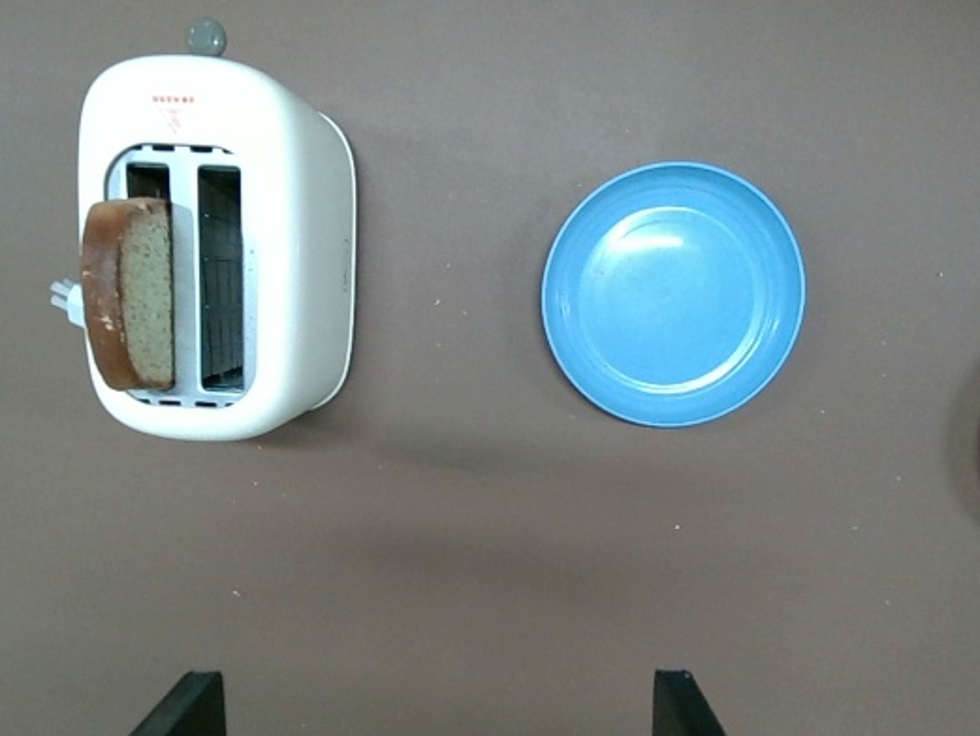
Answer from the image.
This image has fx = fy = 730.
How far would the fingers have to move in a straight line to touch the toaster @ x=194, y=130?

0.359 m.

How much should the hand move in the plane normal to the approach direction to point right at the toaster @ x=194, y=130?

0.154 m to the left, 0.197 m up.

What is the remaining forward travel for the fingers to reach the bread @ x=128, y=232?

0.218 m.

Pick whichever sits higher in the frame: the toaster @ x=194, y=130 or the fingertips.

The toaster @ x=194, y=130.

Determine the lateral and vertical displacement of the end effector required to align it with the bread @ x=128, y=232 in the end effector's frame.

0.173 m to the left, 0.135 m up.

